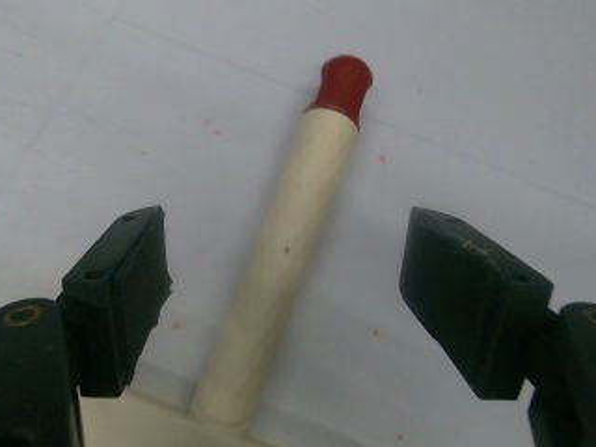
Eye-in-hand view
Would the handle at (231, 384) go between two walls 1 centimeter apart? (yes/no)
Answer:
No.
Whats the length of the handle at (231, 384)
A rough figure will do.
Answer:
16 centimeters.
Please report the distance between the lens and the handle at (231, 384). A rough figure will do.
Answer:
14 centimeters.
